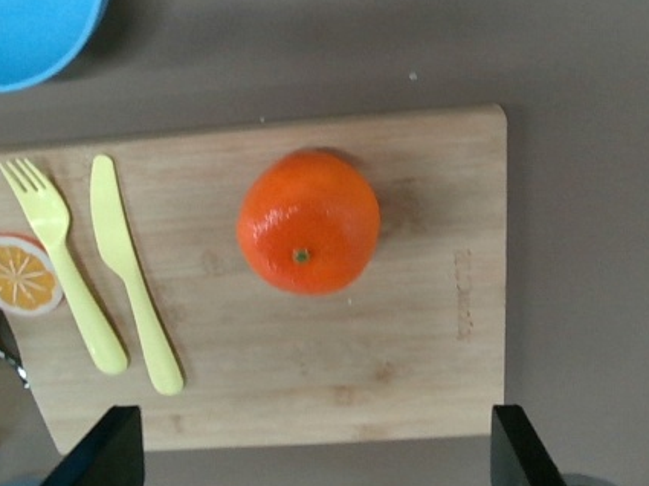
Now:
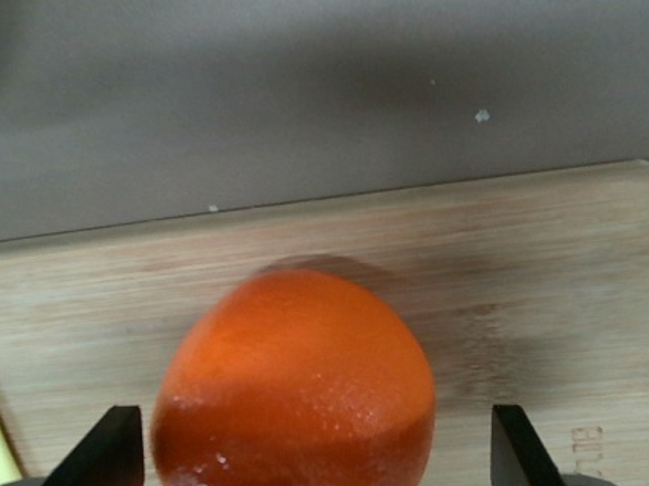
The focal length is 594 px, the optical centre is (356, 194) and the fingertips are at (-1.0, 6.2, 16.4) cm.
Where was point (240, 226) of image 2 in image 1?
[279, 129]
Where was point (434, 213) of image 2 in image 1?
[384, 126]
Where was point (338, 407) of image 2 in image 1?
[335, 212]
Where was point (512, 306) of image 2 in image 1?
[423, 179]
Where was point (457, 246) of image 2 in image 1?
[395, 145]
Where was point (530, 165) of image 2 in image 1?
[437, 104]
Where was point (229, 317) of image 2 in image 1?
[281, 168]
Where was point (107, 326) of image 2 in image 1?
[201, 183]
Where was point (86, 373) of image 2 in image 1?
[185, 210]
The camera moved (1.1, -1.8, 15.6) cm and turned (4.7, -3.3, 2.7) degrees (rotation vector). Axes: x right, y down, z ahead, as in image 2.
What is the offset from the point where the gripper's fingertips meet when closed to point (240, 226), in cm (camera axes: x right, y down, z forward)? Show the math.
Match in image 1: (279, 129)
Lens distortion: small
With the camera's turn undone = (279, 129) rotated by (-4.7, 3.3, -2.7) degrees = (312, 181)
Shift in x = 312 - 240 = 72 px
Pixels from centre = 312 - 356 = -44 px
Depth = (focal length * move right - pixels from centre * move ahead) / shift = (594 * 1.1 - (-44) * 15.6) / 72 = (653.4 - (-686.4)) / 72 = 1339.8 / 72 = 18.6 cm
Right of the camera = (x - centre x) * depth / focal length = (240 - 356) * 18.6 / 594 = -3.6 cm
Down from the camera = (y - centre y) * depth / focal length = (226 - 194) * 18.6 / 594 = 1.0 cm
From the fingertips = (right, down, depth) - fingertips = (-3.6, 1.0, 18.6) - (-1.0, 6.2, 16.4) = (-2.6, -5.2, 2.2) cm
Would closing now pinch that exact spot? no
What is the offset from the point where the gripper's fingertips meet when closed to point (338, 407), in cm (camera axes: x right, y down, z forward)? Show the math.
Match in image 1: (335, 212)
Lens distortion: small
With the camera's turn undone = (335, 212) rotated by (-4.7, 3.3, -2.7) degrees = (371, 261)
Shift in y = 261 - 407 = -146 px
Pixels from centre = 261 - 194 = 67 px
Depth = (focal length * move down - pixels from centre * move ahead) / shift = (594 * (-1.8) - 67 * 15.6) / (-146) = (-1069.2 - 1045.2) / (-146) = -2114.4 / (-146) = 14.5 cm
Right of the camera = (x - centre x) * depth / focal length = (338 - 356) * 14.5 / 594 = -0.4 cm
Down from the camera = (y - centre y) * depth / focal length = (407 - 194) * 14.5 / 594 = 5.2 cm
From the fingertips = (right, down, depth) - fingertips = (-0.4, 5.2, 14.5) - (-1.0, 6.2, 16.4) = (0.6, -1.0, -1.9) cm
Would closing now pinch that exact spot? maybe
